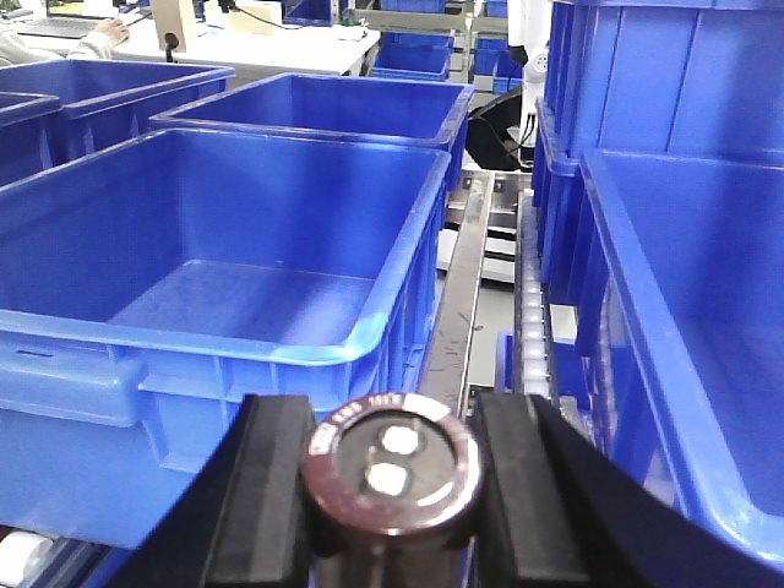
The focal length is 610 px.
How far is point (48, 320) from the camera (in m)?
0.28
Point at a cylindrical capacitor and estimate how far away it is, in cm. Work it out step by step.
Position in the image: (393, 464)
Endpoints: (308, 490), (479, 490)
Apparent span = 479 − 308 = 171 px
True span ≈ 2.3 cm
Distance from the camera = focal length × true span ÷ apparent span = 610 × 2.3 ÷ 171 = 8.2 cm
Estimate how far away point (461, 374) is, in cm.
51.5
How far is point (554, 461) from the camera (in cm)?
8.9
